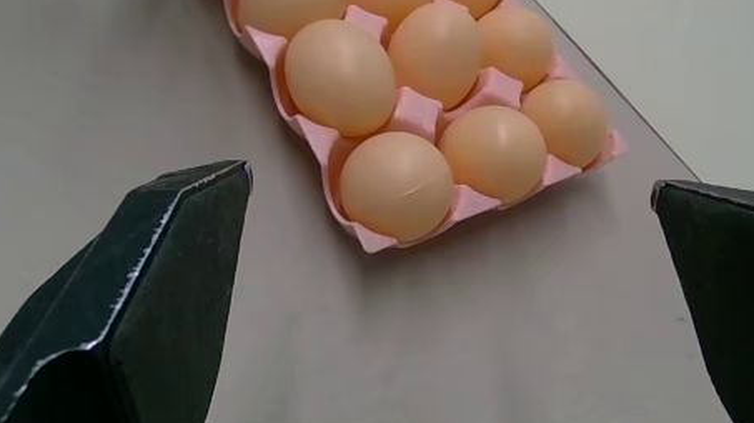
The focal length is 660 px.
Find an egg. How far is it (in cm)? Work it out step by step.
Position in the image: (396, 185)
Edge pixels: (347, 159), (448, 209)
Span in the image = sqrt((448 - 347)^2 + (209 - 159)^2) = 113 px
True span: about 3.9 cm
Depth = focal length * true span / span in the image = 660 * 3.9 / 113 = 22.8 cm
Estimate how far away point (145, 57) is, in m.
0.274
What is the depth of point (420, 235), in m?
0.227
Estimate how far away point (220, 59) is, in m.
0.288
